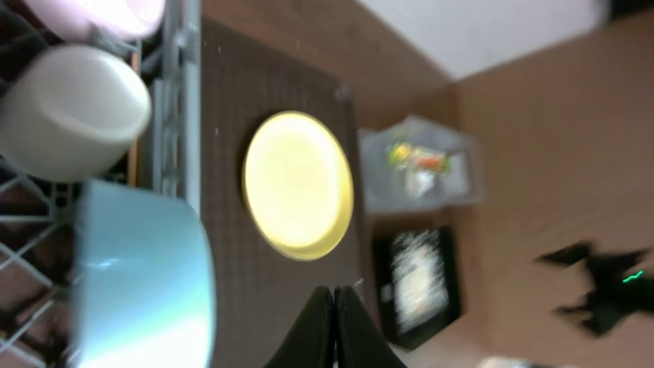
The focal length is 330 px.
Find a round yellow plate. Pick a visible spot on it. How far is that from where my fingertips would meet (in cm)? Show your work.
Where the fingertips would meet: at (326, 302), depth ≈ 9.5 cm
Round yellow plate: at (298, 189), depth ≈ 43.5 cm
Ahead = object depth - fingertip depth = 43.5 - 9.5 = 34.0 cm
Right of the fingertips ≈ -3.9 cm
Down from the fingertips ≈ -2.7 cm
Total distance = √(ahead² + right² + down²) = √(34.0² + (-3.9)² + (-2.7)²) = 34.3 cm
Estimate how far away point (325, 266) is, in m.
0.452
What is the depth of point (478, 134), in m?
0.985
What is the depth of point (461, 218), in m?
0.873
